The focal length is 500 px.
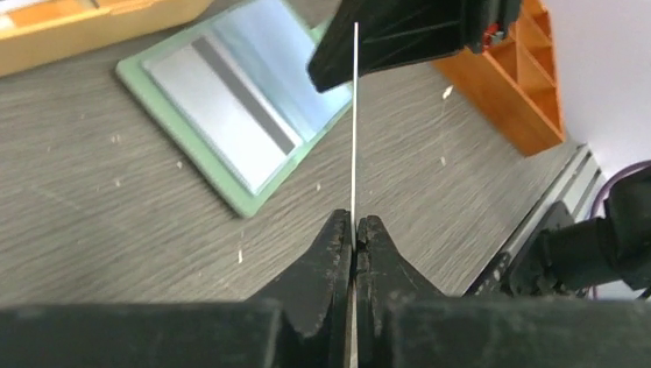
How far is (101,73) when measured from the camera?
25.8 cm

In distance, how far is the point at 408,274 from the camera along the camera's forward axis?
0.095 m

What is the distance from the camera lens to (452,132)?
471 millimetres

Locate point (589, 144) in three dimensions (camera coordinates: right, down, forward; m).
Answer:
(0.398, -0.058, 0.726)

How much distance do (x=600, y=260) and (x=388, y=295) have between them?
0.431 metres

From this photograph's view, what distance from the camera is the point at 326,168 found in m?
0.341

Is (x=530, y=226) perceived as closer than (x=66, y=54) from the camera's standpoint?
No

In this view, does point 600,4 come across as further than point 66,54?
Yes

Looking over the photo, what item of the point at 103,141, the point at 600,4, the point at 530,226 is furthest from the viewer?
the point at 600,4

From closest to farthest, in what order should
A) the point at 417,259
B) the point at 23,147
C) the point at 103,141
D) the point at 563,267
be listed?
the point at 23,147
the point at 103,141
the point at 417,259
the point at 563,267

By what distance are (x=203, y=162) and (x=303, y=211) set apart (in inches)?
2.85

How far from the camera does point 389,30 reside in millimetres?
240

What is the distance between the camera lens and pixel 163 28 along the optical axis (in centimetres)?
28.3

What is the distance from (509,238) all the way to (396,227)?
0.597 feet

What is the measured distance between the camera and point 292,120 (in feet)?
1.065

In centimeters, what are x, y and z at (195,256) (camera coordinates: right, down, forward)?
(-6.4, 3.6, 25.5)

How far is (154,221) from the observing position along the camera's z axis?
9.76 inches

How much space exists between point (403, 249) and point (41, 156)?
9.23 inches

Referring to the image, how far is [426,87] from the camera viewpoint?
0.469 metres

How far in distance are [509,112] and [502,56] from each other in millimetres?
71

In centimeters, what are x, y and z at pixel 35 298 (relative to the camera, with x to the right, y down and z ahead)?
(-11.3, 4.5, 20.5)

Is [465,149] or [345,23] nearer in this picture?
[345,23]

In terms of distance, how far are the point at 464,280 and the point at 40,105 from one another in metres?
0.312
